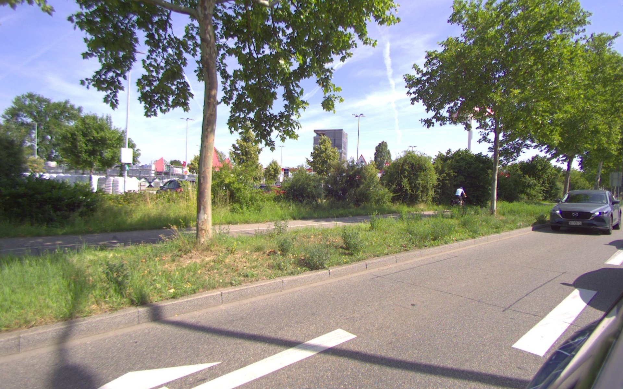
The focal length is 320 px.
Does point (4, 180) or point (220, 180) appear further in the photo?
point (220, 180)

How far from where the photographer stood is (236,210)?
1400 cm

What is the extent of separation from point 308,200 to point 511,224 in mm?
9360

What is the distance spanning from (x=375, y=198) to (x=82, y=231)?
16.7 metres

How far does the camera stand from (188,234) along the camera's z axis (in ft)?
21.2

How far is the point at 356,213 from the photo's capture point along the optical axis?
18.1 metres

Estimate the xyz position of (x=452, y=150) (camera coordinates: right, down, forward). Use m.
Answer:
(13.83, -3.71, 30.62)

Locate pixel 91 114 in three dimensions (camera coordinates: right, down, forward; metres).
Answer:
(-19.40, -6.59, 28.87)

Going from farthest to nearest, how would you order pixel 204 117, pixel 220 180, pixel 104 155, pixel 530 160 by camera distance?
pixel 530 160 → pixel 104 155 → pixel 220 180 → pixel 204 117

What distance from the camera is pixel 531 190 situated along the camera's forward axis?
43.6 m

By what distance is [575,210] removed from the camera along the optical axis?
1240 centimetres

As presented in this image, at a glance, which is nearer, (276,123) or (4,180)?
(276,123)

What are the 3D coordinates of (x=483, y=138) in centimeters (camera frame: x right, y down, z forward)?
(933, -267, 1705)

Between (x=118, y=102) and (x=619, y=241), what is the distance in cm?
1467

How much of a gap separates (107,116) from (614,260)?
112ft

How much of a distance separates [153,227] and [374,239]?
24.8 ft

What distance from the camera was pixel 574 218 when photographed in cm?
1229

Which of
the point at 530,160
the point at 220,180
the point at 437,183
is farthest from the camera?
the point at 530,160

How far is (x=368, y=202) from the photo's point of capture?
21127mm

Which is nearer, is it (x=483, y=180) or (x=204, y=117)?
(x=204, y=117)

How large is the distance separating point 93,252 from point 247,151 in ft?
56.1

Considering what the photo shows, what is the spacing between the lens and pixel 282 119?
8.32 metres

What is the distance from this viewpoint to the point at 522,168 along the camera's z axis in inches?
1808
